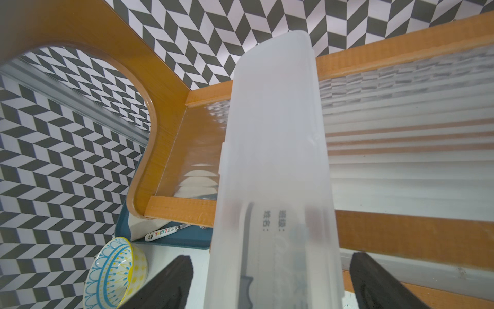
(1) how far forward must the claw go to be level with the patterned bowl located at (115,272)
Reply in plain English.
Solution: Something like 15.5 cm.
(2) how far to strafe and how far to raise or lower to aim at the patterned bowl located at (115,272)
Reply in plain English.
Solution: Move 29.1 cm to the left and 26.3 cm down.
